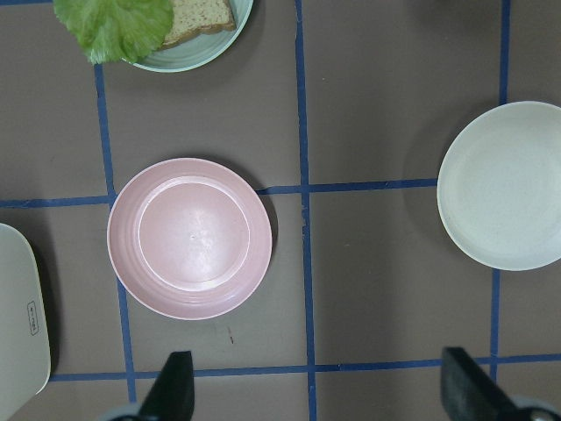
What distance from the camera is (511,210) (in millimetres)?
509

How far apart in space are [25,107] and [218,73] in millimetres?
241

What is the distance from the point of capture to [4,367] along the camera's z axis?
451 millimetres

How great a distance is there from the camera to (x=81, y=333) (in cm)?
55.3

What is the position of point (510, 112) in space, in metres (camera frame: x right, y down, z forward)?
(0.262, -0.114, 0.481)

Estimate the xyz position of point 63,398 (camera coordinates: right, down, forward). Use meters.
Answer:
(-0.314, 0.265, 0.572)

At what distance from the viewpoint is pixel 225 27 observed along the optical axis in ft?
1.536

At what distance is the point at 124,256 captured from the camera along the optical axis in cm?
52.4

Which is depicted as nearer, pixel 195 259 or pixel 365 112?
pixel 365 112

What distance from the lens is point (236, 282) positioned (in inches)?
20.91

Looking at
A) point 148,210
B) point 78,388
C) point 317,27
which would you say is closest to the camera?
point 317,27

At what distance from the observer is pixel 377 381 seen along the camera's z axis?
0.559m

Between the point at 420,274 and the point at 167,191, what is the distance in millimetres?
341

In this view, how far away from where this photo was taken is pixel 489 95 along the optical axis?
0.492 metres

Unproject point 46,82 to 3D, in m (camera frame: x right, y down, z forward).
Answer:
(-0.291, -0.153, 0.493)

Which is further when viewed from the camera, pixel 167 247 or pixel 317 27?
pixel 167 247

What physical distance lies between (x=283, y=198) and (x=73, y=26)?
0.300 metres

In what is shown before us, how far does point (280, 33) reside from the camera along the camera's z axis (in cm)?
48.2

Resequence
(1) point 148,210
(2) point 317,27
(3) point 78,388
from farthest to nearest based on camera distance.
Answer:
(3) point 78,388 > (1) point 148,210 > (2) point 317,27

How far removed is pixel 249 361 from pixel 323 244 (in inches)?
7.54

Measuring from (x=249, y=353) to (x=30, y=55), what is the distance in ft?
1.512

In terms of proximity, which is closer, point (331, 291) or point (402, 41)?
point (402, 41)

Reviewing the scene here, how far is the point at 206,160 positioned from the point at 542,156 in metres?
0.408
